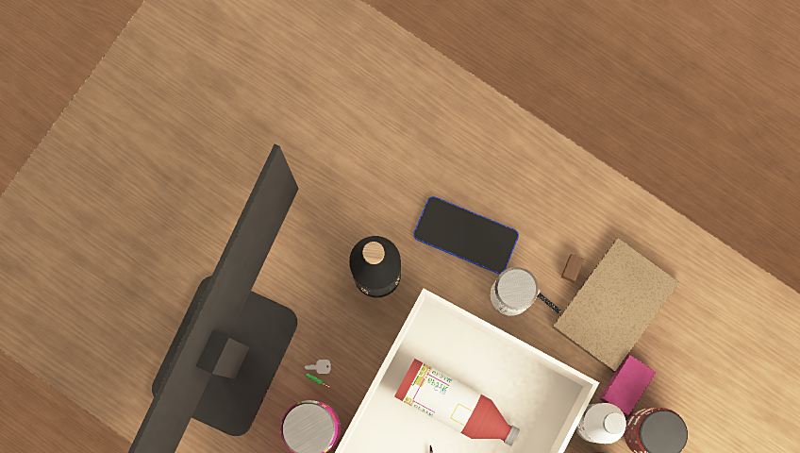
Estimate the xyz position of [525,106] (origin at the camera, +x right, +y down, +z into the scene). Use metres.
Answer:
(0.260, -0.248, 2.934)

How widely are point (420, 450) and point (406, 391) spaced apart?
0.372 ft

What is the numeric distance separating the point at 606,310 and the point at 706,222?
737 millimetres

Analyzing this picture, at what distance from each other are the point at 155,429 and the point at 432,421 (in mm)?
518

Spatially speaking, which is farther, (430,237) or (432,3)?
(432,3)

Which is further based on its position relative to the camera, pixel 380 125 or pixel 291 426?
pixel 380 125

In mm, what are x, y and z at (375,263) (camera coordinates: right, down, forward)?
(-34, 52, 1990)

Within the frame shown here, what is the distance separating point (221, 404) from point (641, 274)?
69.4cm

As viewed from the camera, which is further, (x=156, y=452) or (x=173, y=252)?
(x=173, y=252)

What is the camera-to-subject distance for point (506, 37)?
2954 mm

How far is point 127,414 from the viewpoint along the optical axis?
2.248 metres

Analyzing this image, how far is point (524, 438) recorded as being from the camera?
7.348 ft

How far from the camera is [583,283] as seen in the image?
227.2 cm

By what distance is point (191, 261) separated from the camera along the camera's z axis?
7.483 ft

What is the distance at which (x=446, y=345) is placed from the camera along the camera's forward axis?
2259 mm

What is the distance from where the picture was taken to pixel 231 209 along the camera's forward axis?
7.520ft

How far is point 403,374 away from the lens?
2.253 meters
